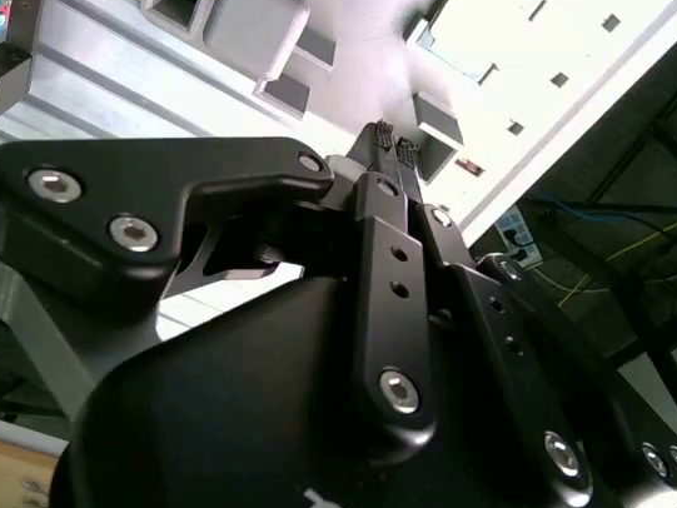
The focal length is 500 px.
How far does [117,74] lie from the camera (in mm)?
332

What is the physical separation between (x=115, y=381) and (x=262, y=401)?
1.9 centimetres

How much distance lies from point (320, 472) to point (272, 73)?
15.2cm

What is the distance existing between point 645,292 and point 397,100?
4.913 feet

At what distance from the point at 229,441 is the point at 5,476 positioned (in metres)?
1.169

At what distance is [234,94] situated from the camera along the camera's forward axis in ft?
1.113

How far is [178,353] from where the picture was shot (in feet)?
0.220

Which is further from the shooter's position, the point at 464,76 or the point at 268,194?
the point at 464,76

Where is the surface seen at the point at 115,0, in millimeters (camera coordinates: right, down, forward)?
(-135, -154, 303)

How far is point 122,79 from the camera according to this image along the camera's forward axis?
33.4cm

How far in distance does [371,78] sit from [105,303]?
0.282 metres

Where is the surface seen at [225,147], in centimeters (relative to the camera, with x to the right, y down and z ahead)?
(-2.4, -2.3, 10.6)

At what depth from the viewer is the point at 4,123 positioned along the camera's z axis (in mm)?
355

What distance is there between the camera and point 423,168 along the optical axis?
334 mm

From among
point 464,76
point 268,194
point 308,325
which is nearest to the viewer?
point 308,325

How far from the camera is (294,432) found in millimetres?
66

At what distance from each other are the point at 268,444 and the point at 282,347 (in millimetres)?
18

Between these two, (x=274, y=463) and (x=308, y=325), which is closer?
(x=274, y=463)

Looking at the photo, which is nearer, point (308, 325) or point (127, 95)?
point (308, 325)

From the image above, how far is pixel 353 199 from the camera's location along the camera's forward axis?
0.123m

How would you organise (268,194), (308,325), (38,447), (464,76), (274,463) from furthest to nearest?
(38,447) > (464,76) > (268,194) > (308,325) > (274,463)

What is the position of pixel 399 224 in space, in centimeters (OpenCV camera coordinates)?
(1.5, -0.7, 11.8)

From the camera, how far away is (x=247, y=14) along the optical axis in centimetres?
16.7
